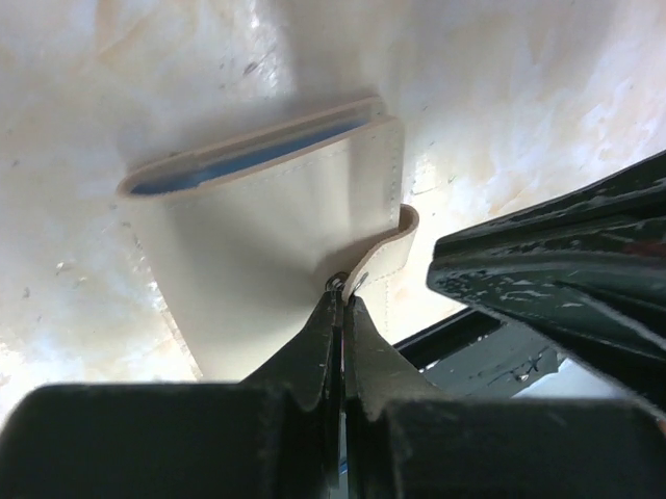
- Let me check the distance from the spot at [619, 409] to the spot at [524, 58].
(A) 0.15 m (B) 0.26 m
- (A) 0.15 m
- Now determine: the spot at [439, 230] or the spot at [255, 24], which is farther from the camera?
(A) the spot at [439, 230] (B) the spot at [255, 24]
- (A) the spot at [439, 230]
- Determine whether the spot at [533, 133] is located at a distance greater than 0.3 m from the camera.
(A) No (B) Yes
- (A) No
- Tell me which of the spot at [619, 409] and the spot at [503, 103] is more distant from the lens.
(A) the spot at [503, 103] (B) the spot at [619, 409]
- (A) the spot at [503, 103]
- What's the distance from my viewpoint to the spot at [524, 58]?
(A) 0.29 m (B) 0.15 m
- (B) 0.15 m
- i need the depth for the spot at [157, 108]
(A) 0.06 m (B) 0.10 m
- (B) 0.10 m
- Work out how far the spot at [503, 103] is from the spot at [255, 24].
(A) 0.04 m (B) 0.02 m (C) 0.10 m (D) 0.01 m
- (C) 0.10 m
